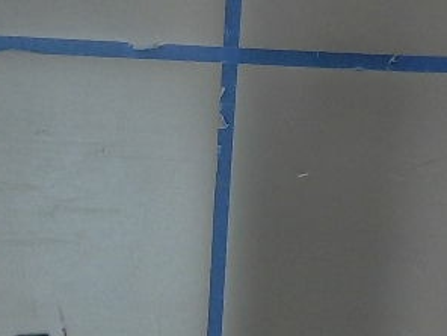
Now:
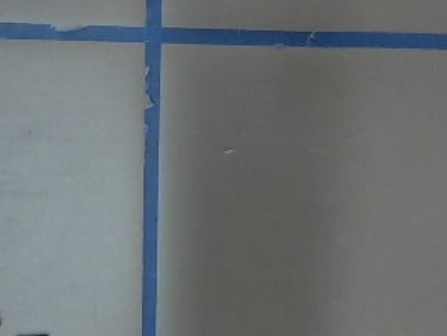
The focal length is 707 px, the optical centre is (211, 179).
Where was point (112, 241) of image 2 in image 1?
[180, 261]
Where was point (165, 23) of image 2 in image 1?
[243, 44]
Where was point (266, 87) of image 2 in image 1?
[343, 110]
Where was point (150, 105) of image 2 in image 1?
[224, 125]
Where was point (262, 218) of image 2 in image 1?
[333, 244]
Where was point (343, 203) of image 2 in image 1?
[418, 232]
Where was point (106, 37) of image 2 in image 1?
[183, 56]
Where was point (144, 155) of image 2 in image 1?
[216, 175]
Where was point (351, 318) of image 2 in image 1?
out of view
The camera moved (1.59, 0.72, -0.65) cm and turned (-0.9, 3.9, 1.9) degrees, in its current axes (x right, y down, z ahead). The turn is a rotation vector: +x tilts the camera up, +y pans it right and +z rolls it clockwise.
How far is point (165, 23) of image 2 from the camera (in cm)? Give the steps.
In image 1: (243, 44)
Lens distortion: small
Corrected for the turn = (243, 44) rotated by (0.9, -3.9, -1.9) degrees = (190, 32)
Parallax in x = 190 - 165 = 25 px
Pixels from centre = 190 - 211 = -21 px
Depth = (focal length * move right - pixels from centre * move ahead) / parallax = (707 * 1.59 - (-21) * (-0.65)) / 25 = (1124.13 - 13.65) / 25 = 1110.48 / 25 = 44.4 cm
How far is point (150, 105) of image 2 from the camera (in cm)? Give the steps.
In image 1: (224, 125)
Lens distortion: small
Corrected for the turn = (224, 125) rotated by (0.9, -3.9, -1.9) degrees = (174, 114)
Parallax in x = 174 - 150 = 24 px
Pixels from centre = 174 - 211 = -37 px
Depth = (focal length * move right - pixels from centre * move ahead) / parallax = (707 * 1.59 - (-37) * (-0.65)) / 24 = (1124.13 - 24.05) / 24 = 1100.08 / 24 = 45.8 cm
